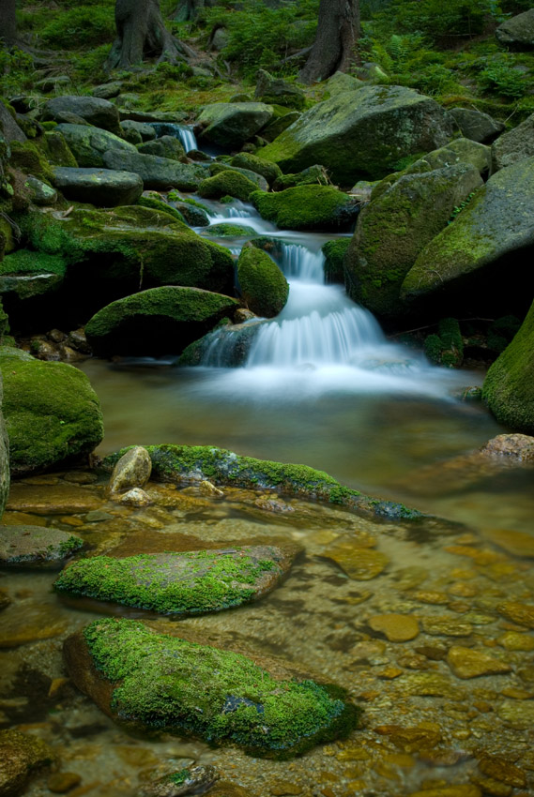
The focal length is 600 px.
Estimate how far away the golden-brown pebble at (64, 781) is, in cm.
188.5
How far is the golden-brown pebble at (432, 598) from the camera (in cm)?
305.3
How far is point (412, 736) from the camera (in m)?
2.078
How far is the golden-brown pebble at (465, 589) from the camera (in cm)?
312.5
